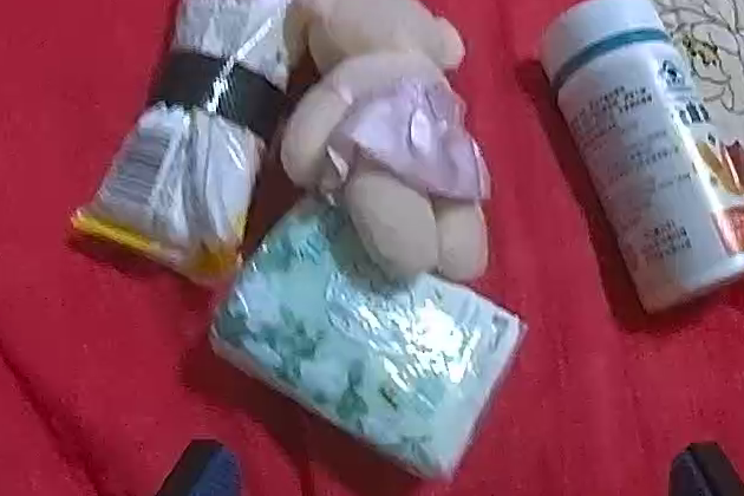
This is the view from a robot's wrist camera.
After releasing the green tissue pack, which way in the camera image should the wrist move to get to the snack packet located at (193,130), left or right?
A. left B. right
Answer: A
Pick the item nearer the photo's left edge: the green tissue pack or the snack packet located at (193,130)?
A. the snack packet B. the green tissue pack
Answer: A
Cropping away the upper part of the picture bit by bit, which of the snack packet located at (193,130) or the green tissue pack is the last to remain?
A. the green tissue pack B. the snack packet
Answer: A
